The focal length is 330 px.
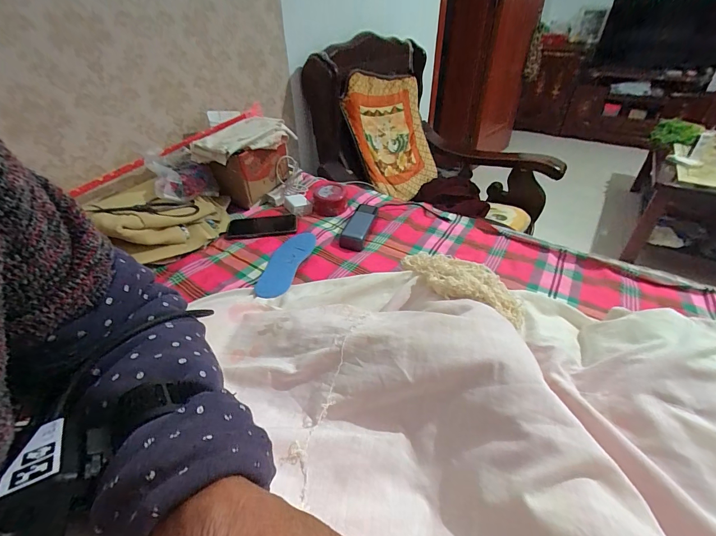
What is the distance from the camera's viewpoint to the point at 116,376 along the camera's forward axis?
0.717 feet

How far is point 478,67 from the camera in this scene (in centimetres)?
134.8

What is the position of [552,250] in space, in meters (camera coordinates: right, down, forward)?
(0.427, -0.038, 0.732)

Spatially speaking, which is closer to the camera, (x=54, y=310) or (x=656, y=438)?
(x=54, y=310)

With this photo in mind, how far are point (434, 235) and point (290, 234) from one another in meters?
0.344

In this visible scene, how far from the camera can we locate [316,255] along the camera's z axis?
713 mm

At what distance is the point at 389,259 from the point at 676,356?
462 mm

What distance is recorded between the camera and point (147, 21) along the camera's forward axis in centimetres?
73.3

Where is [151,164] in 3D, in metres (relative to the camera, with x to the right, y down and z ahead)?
(-0.476, -0.239, 0.770)

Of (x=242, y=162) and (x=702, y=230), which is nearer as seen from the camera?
(x=242, y=162)

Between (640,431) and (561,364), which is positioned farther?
(561,364)

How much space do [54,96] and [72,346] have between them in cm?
70.9

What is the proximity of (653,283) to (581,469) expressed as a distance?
56.4cm

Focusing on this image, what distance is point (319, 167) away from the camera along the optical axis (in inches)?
47.54

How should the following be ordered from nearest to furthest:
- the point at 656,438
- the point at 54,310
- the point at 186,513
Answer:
the point at 186,513, the point at 54,310, the point at 656,438

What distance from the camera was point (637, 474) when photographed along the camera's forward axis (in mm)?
327

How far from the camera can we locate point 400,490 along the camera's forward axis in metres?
0.290

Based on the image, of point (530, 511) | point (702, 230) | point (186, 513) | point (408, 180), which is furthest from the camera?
point (702, 230)

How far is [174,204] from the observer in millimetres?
779

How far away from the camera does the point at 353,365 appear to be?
349 millimetres

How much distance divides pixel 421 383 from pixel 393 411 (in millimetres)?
40

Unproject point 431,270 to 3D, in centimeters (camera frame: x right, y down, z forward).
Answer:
(11.8, 0.4, 53.5)

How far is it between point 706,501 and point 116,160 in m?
1.134
